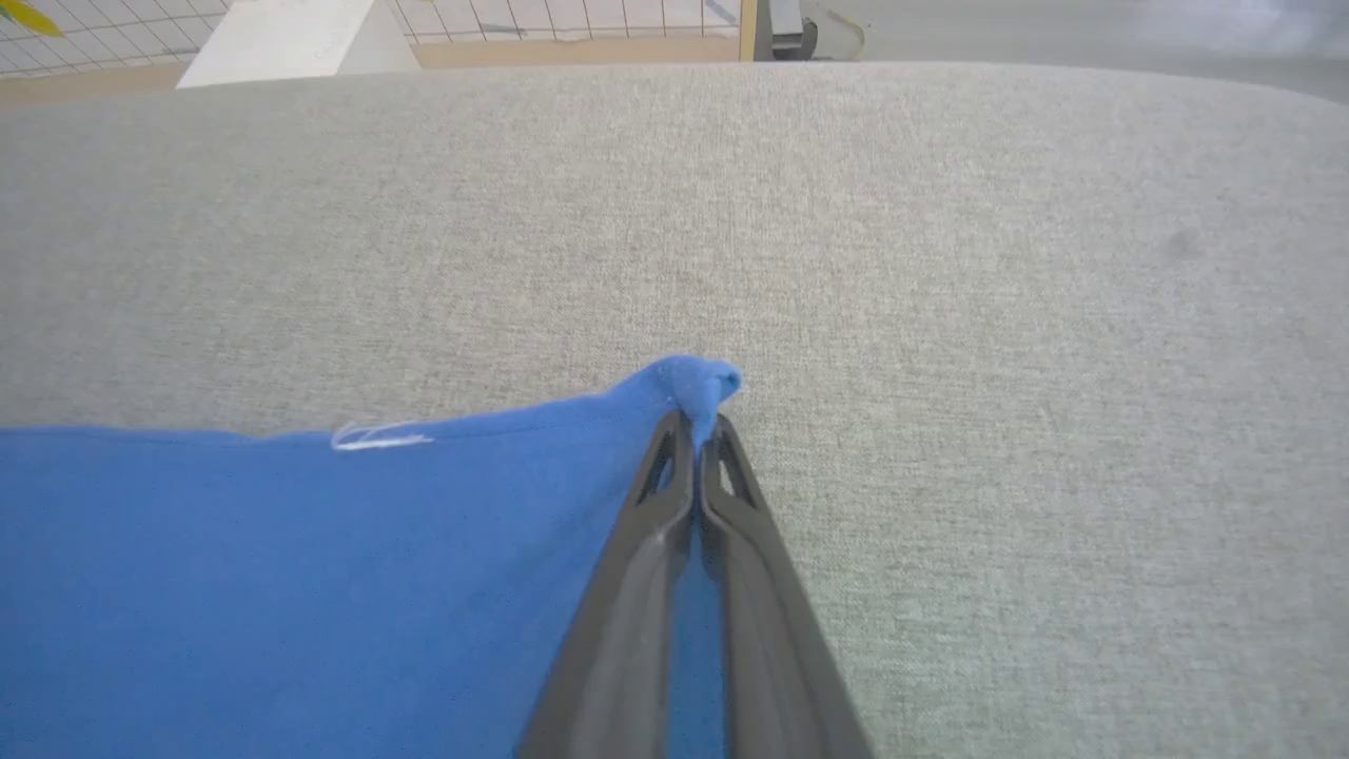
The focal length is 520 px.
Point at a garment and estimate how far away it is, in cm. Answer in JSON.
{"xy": [288, 597], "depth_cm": 12.3}
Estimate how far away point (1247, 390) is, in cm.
14.7
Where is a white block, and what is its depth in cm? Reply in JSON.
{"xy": [282, 38], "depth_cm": 61.1}
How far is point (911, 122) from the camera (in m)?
0.203
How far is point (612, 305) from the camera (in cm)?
16.5
